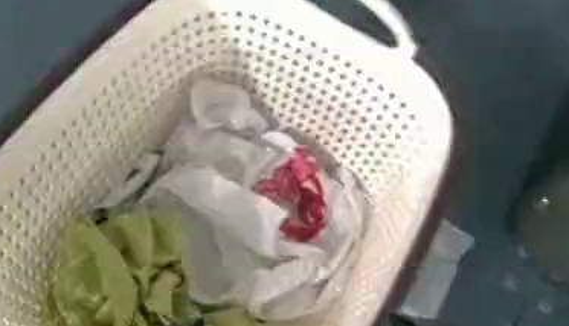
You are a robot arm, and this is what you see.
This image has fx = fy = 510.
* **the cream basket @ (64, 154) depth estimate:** 0.434 m
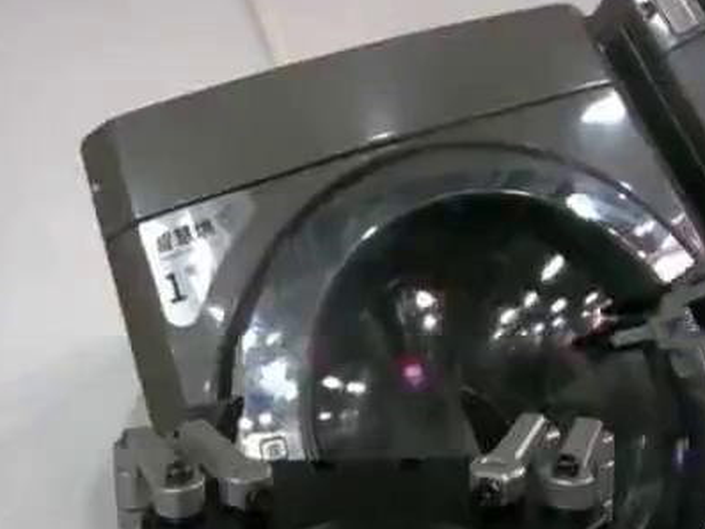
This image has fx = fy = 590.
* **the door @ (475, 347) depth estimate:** 0.663 m
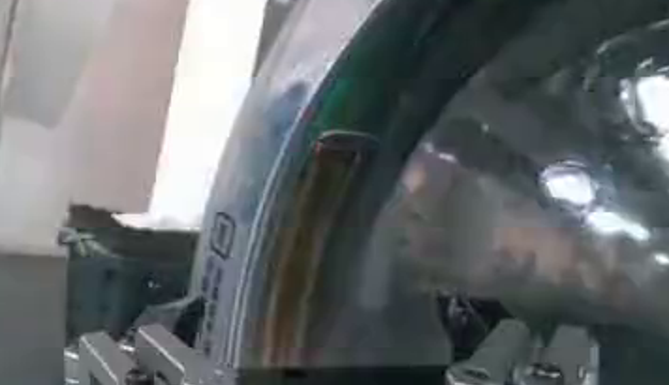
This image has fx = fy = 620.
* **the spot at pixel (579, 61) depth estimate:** 0.285 m
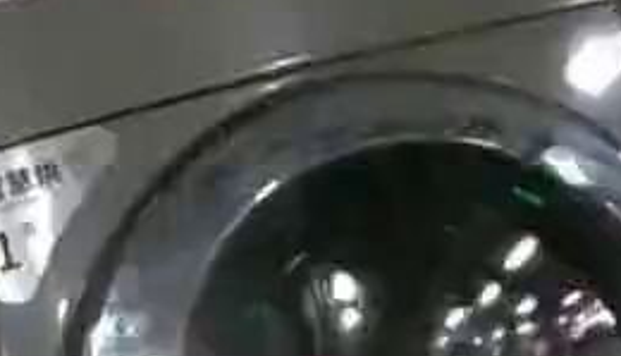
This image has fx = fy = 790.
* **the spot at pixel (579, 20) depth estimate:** 0.779 m
